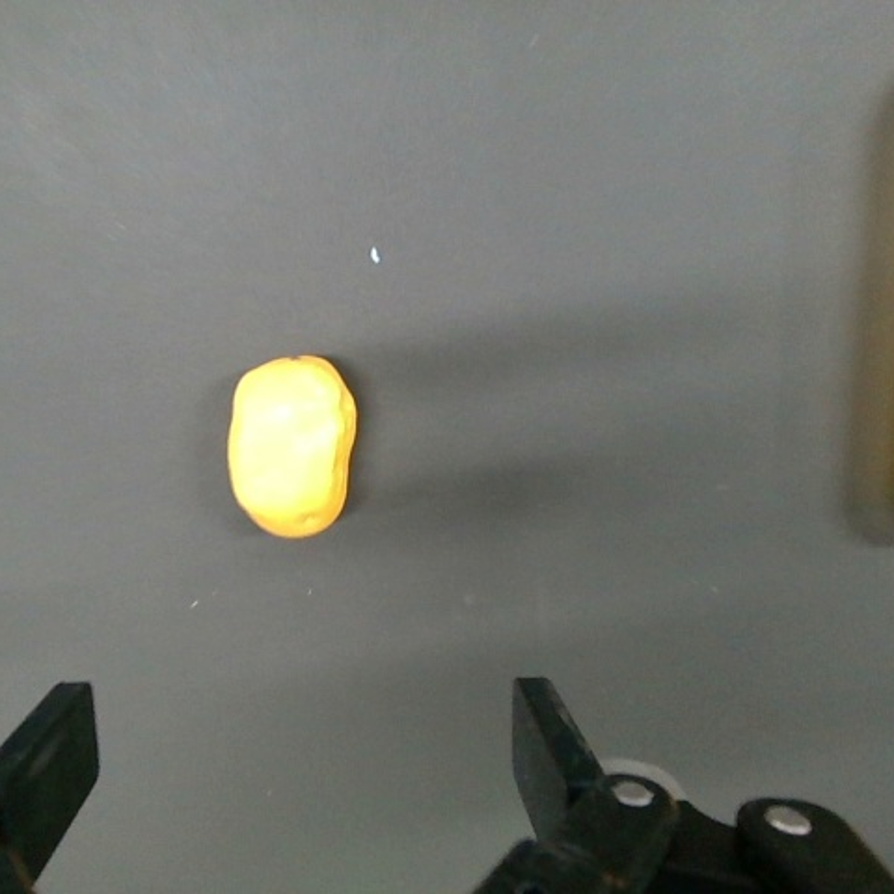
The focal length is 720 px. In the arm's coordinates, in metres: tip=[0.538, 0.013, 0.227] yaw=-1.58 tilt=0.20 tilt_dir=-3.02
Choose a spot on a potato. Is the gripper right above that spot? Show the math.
Potato: pixel (295, 449)
Going straight down, the gripper lands at: (319, 471)
Offset right in the image: about -0.011 m
Offset up in the image: about 0.011 m
Image right, in the arm's axes = (cos(yaw), sin(yaw)) = (cos(-1.58), sin(-1.58)) = (-0.009, -1.000)
Image up, in the arm's axes = (-sin(yaw), cos(yaw)) = (1.000, -0.009)
Move = offset right * image right + offset up * image up = -0.011 * (-0.009, -1.000) + 0.011 * (1.000, -0.009) = (0.011, 0.011) m
New position = tip + move = (0.538, 0.013) + (0.011, 0.011) = (0.549, 0.024) m
Distance to move = sqrt(0.011^2 + 0.011^2) = 0.016 m
Lined up (within 0.02 m)? 0.016 < 0.02, so yes
